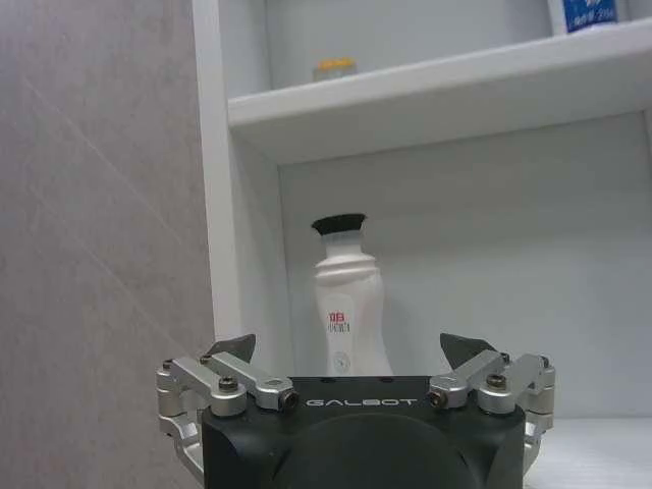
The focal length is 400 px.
[request] Is the white bottle at (351, 301) further back in the scene than the small yellow-capped jar at (333, 69)? Reply YES or NO.
[reply] NO.
[request] Estimate the extra distance from the camera to pixel (44, 111) compared with pixel (430, 85). Answer in mm. Leave out the unit.
[reply] 170
[request] Tell me how far into the scene pixel (595, 326) sits, measured from the camera. Answer in mm. Leave out the unit.
[reply] 278
[request] How far back from the lens is pixel (139, 433)? Answer in mm. Leave out the unit.
[reply] 348
[request] Compute the depth of pixel (205, 65) in camera coordinates. Answer in mm. Leave out the unit.
[reply] 237
[request] Length of the straight line joining the small yellow-capped jar at (333, 69) and the white bottle at (351, 301)? Answer in mm. Leave out the unit.
[reply] 169
[request] Say which is nearer to the lens: pixel (243, 26) or pixel (147, 285).
[reply] pixel (243, 26)
[request] What's the 3D distance pixel (147, 285) to pixel (430, 85)? Answer in mm. Leave out the unit.
[reply] 283
